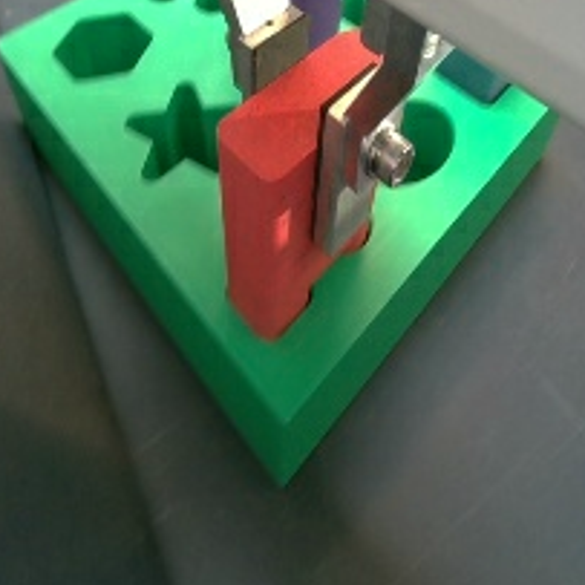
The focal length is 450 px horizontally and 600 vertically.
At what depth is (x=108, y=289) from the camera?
8.98 inches

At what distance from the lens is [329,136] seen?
118mm

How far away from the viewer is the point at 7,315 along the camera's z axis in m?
0.18

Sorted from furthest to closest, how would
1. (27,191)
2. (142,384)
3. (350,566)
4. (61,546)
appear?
(27,191), (142,384), (350,566), (61,546)

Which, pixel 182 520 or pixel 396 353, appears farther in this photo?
pixel 396 353

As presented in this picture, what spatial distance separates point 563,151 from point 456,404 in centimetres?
16.7

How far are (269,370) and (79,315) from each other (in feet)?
0.36

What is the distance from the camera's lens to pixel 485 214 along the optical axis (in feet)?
0.75

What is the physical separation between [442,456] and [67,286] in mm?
184

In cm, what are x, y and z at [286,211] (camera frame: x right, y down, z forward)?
(-0.2, -1.7, 12.7)

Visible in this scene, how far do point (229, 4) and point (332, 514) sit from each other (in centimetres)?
14.5

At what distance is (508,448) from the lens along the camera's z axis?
0.20 m

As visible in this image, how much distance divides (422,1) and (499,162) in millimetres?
156

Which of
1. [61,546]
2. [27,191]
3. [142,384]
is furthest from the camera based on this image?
[27,191]

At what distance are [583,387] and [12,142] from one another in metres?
0.31

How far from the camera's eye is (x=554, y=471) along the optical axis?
0.20 meters

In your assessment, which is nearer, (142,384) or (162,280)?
(162,280)

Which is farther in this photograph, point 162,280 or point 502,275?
point 502,275

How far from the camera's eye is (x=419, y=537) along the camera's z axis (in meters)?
0.18

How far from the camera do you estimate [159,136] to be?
225 mm

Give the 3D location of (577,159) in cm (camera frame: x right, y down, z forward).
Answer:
(17.9, -6.3, 28.8)

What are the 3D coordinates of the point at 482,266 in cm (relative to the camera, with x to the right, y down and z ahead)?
(10.2, -1.0, 24.5)

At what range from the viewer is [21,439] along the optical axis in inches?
5.97
